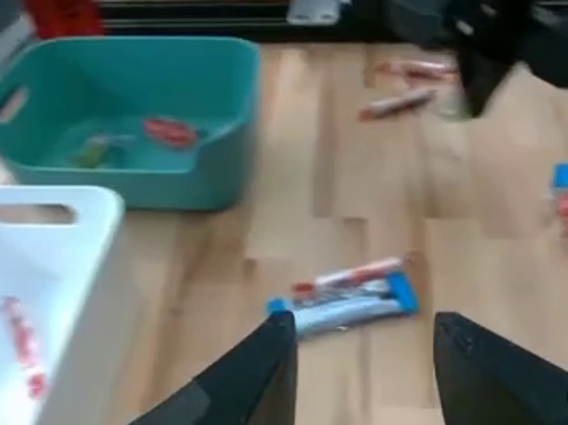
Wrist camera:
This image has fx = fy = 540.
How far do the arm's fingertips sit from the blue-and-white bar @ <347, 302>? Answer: About 23.8 centimetres.
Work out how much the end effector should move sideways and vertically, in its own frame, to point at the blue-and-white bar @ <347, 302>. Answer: 0.8 centimetres to the right; 10.0 centimetres down.
